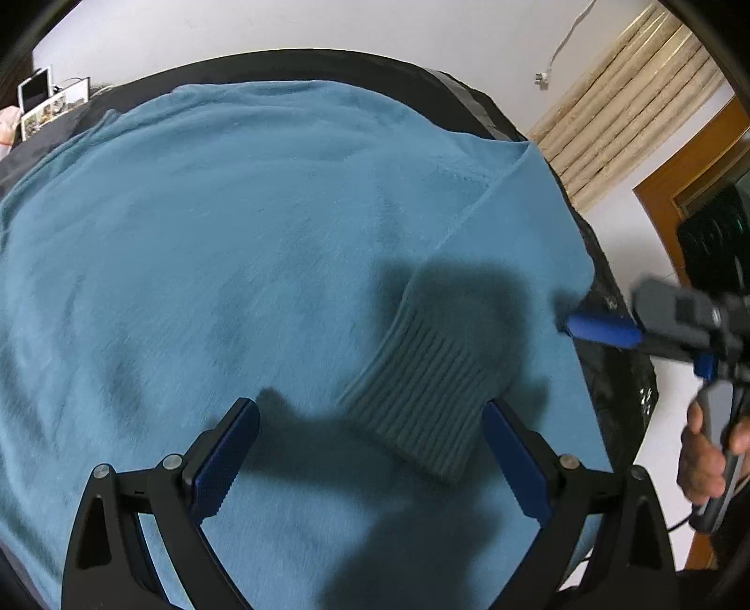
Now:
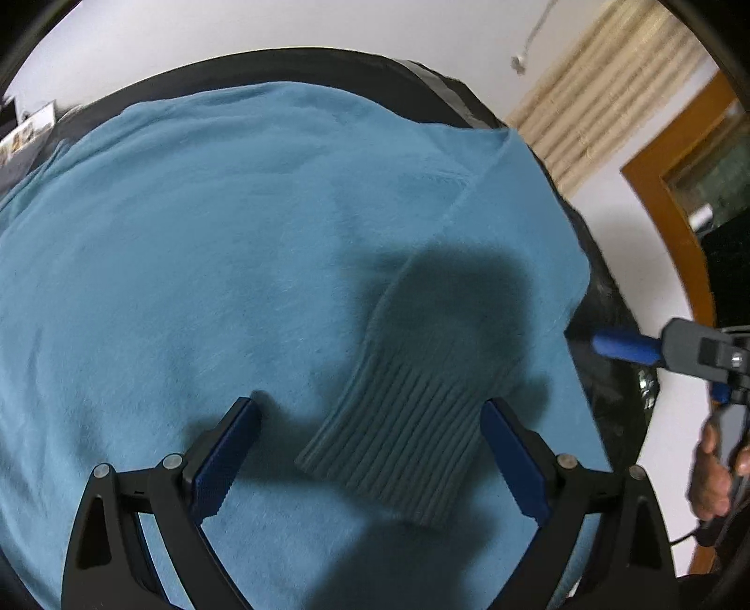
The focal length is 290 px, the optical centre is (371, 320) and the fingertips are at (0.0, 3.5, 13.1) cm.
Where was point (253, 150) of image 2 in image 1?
[306, 141]
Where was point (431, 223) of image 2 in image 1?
[457, 217]
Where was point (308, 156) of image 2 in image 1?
[352, 149]
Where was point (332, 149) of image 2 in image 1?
[374, 145]
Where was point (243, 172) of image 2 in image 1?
[292, 158]
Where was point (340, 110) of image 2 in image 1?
[380, 112]
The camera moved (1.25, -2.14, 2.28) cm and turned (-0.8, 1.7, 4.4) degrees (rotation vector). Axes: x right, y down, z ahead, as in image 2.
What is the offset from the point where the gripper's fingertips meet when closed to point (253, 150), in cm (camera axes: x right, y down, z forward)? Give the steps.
In image 1: (306, 141)
Lens distortion: too large to triangulate
Depth by eye: about 15.3 cm
Right of the camera: about -7.6 cm
Down from the camera: about -10.9 cm
From the fingertips = (right, down, depth) - fingertips = (-7.6, -10.9, 15.3) - (0.0, 3.5, 13.1) = (-7.6, -14.4, 2.2) cm
Between the fingers? no
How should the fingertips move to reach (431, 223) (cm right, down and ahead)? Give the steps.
In image 1: (457, 217)
Lens distortion: too large to triangulate
Depth by eye: about 16.2 cm
Right of the camera: about 3.5 cm
Down from the camera: about -5.7 cm
From the fingertips = (right, down, depth) - fingertips = (3.5, -5.7, 16.2) - (0.0, 3.5, 13.1) = (3.5, -9.2, 3.1) cm
Between the fingers? no
